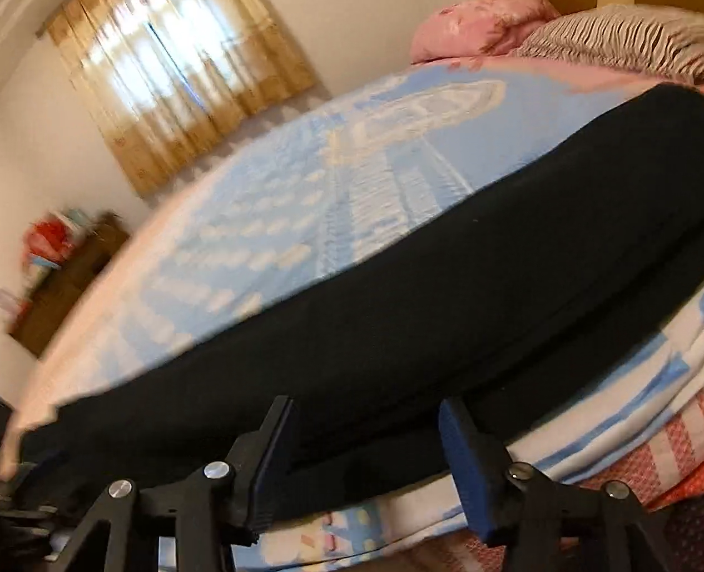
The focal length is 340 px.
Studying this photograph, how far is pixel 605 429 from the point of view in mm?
83

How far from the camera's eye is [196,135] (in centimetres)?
204.2

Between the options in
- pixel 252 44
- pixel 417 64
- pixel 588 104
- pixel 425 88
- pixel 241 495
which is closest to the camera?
pixel 241 495

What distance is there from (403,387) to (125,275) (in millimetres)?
830

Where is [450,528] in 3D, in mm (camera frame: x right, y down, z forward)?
(33, 83, 92)

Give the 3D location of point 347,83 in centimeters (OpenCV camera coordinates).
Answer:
(-4.0, -136.8, 201.9)

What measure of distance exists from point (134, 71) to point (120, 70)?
132 mm

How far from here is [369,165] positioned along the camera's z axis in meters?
0.40

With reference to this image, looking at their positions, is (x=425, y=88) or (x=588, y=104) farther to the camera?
(x=425, y=88)

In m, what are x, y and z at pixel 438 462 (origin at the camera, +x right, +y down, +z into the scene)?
(0.032, 0.065, 0.112)

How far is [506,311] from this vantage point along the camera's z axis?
127 mm

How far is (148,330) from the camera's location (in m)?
0.37

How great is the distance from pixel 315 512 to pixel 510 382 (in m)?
0.10

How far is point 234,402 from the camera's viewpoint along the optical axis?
0.552 feet

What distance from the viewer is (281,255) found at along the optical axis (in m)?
0.32

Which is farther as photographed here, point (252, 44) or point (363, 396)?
point (252, 44)

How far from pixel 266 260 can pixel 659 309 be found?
31.4 centimetres

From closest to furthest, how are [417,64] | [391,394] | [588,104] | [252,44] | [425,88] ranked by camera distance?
[391,394] < [588,104] < [425,88] < [417,64] < [252,44]

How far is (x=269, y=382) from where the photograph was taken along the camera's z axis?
0.543 feet

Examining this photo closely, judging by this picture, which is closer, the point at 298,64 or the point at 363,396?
the point at 363,396

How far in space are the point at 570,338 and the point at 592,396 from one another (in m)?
0.03

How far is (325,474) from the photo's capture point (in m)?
0.13

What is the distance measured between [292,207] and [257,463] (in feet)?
1.22
